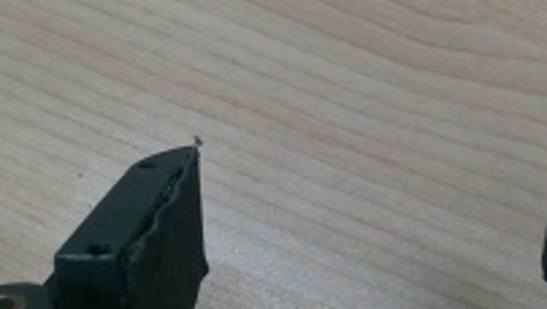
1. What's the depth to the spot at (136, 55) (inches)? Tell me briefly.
Seen from the camera, the spot at (136, 55) lies at a depth of 5.9in.
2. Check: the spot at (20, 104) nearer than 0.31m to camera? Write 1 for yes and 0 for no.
1
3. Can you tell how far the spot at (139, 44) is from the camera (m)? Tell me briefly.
From the viewpoint of this photo, the spot at (139, 44) is 0.153m away.
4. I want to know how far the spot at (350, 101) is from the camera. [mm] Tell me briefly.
The depth of the spot at (350, 101) is 144mm.
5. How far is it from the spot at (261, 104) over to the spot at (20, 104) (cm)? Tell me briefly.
The actual distance between the spot at (261, 104) and the spot at (20, 104) is close to 5.7cm.
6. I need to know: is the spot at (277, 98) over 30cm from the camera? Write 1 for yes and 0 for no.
0
